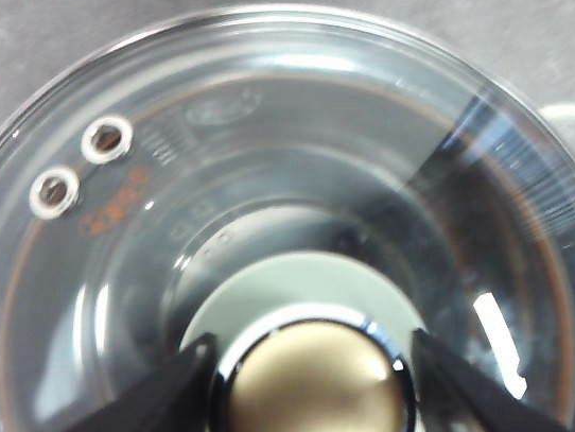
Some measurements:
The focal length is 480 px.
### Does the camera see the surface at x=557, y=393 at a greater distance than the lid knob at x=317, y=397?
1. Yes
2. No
1.

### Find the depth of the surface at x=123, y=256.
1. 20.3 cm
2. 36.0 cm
1.

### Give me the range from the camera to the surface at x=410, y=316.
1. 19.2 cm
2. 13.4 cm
2.

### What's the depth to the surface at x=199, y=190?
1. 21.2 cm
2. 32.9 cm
1.

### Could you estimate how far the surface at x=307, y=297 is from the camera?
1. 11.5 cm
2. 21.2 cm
1.

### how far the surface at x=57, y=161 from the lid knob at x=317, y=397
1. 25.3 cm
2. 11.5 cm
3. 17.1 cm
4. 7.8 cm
2.

